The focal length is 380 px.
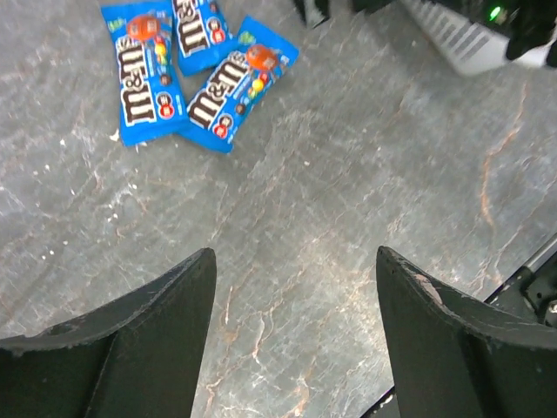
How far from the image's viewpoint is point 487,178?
399 mm

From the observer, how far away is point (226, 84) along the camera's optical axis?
1.167ft

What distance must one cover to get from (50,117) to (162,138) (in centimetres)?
10.2

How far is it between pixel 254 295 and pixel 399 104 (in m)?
0.251

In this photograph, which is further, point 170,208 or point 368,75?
point 368,75

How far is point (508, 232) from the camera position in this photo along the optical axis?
1.287 feet

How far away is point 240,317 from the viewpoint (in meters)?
0.348

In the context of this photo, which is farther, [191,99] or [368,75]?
[368,75]

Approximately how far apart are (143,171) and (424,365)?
32.2cm

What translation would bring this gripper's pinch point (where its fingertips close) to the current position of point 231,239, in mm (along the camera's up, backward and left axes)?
(-10, -209, 51)

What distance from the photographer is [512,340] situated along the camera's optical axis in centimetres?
6.0

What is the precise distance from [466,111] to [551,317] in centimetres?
23.6

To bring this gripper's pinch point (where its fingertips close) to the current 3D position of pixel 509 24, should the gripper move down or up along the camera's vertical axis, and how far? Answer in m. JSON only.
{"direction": "up", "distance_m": 0.119}

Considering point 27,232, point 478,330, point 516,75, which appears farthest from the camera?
point 516,75

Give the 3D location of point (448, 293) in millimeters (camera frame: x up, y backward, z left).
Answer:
(-22, -95, -44)

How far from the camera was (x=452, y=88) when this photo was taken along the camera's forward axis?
0.411 m

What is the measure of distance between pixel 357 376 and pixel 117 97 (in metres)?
0.350

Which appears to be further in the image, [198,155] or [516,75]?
[516,75]

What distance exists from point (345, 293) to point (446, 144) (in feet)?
0.640

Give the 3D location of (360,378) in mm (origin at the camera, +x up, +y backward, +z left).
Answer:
(-161, -352, -78)

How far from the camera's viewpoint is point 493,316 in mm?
79

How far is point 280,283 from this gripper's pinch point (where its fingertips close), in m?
0.214

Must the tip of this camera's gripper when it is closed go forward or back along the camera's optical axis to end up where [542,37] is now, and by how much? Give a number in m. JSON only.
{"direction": "forward", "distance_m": 0.053}

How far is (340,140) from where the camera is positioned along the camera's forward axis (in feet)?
1.265

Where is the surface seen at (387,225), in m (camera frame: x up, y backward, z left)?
(-0.016, -0.378, -0.111)

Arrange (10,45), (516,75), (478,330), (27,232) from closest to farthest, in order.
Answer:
(478,330) → (27,232) → (10,45) → (516,75)

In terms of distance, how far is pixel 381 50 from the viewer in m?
0.407
